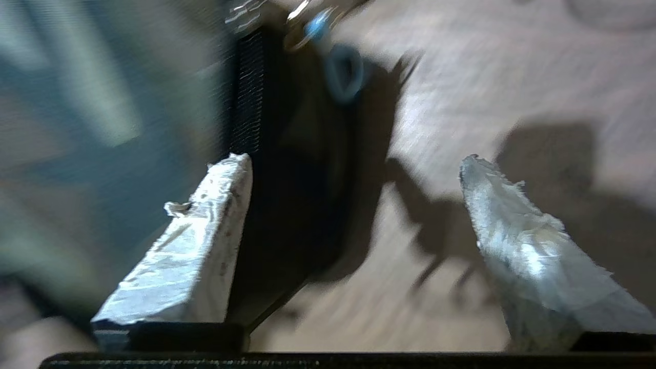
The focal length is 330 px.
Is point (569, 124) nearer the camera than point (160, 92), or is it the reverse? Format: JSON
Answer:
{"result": "point (160, 92)"}
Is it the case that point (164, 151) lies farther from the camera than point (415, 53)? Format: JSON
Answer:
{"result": false}
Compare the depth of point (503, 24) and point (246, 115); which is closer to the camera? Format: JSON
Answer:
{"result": "point (246, 115)"}
